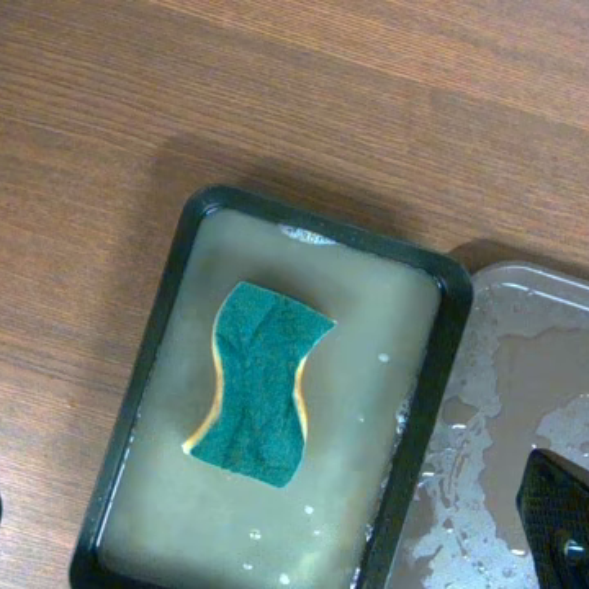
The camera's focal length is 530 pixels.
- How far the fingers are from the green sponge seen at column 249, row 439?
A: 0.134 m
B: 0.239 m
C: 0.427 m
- B
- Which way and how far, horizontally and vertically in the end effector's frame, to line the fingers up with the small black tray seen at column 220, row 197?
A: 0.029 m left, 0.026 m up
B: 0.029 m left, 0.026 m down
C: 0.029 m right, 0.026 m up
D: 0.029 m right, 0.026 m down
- B
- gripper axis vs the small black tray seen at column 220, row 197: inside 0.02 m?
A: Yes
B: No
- B
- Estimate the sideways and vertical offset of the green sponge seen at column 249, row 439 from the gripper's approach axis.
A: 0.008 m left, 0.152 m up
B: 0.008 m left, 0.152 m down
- B
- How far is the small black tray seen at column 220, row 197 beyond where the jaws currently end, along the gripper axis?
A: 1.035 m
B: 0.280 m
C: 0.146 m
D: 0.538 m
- B
